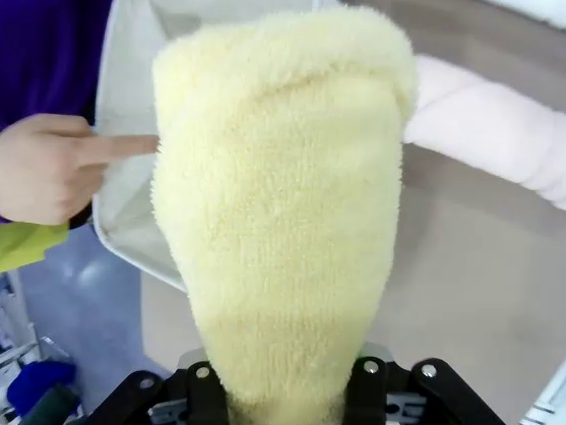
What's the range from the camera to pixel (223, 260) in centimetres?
approx. 8.9 cm

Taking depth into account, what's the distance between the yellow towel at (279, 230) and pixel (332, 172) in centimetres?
approx. 1.8 cm

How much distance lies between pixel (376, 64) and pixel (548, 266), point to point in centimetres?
approx. 33.9 cm

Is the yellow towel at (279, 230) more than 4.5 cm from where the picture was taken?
yes

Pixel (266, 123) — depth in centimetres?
approx. 8.0 cm

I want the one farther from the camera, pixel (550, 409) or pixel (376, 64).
pixel (550, 409)

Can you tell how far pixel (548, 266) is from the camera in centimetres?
approx. 30.0 cm

